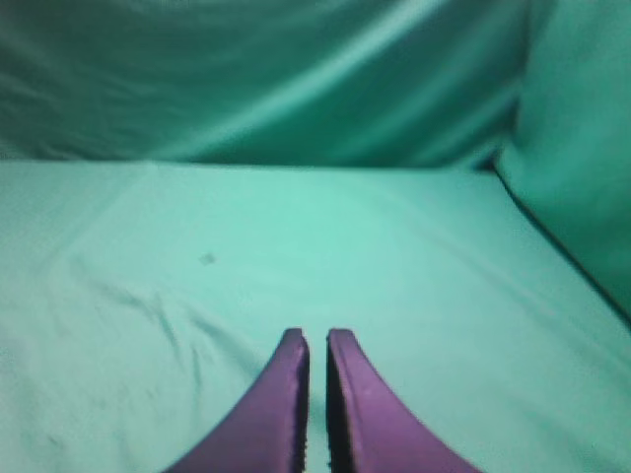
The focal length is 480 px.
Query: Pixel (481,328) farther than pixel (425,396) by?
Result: 2.0in more distance.
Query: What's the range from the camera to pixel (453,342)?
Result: The depth is 14.2in.
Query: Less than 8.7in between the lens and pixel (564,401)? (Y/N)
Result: N
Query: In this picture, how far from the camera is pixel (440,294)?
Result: The camera is 16.2in from pixel (440,294).
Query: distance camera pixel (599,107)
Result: It's roughly 16.0in from the lens.
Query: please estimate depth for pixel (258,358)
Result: The camera is 14.2in from pixel (258,358).
